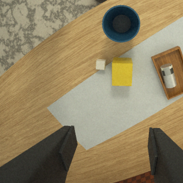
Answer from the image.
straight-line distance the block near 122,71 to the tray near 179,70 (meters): 0.18
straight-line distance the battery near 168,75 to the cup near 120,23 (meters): 0.19
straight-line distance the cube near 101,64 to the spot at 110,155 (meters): 0.35
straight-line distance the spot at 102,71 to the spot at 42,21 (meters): 0.82
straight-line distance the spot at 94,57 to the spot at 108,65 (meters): 0.05
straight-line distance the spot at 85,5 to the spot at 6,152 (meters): 0.94
